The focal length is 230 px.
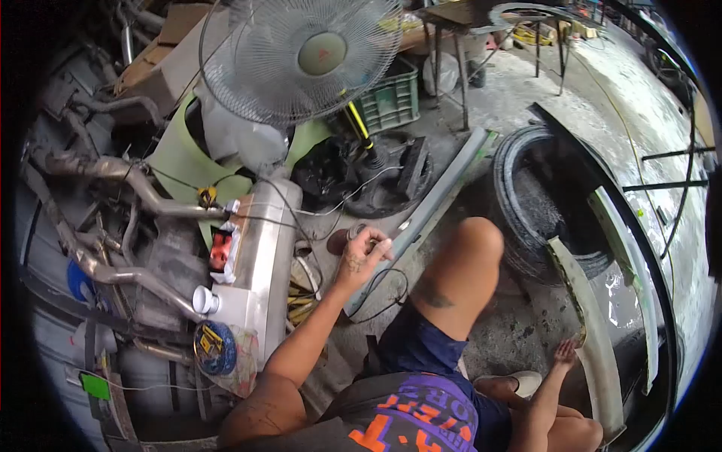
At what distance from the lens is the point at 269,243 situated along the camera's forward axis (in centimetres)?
77.1

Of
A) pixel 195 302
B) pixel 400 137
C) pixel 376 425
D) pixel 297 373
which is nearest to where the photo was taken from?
pixel 376 425

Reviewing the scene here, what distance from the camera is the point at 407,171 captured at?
0.928 meters

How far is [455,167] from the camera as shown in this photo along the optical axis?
34.72 inches

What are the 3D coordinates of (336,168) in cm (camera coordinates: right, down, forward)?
(-15.0, -23.8, 95.0)

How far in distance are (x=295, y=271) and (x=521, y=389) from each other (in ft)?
3.408

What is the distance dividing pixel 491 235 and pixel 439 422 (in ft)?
1.069

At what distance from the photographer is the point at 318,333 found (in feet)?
1.261

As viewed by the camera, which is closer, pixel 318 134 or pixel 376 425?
pixel 376 425

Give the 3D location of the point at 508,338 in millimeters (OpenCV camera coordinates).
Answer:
(479, 398, 638)

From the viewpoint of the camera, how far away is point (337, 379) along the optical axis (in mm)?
776

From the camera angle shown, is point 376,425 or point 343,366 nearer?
point 376,425

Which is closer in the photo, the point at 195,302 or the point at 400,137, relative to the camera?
the point at 195,302

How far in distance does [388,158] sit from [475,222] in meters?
0.710

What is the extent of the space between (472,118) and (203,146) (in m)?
1.348

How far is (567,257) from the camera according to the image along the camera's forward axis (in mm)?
468

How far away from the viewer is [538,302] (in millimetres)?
643

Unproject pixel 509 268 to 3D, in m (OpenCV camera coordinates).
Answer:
(0.495, 0.159, 0.717)

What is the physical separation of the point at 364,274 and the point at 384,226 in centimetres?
56.2

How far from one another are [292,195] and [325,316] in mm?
623

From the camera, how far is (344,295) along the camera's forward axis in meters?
0.396

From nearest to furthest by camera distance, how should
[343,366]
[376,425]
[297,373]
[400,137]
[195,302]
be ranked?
[376,425], [297,373], [195,302], [343,366], [400,137]

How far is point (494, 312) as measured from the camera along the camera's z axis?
0.694m
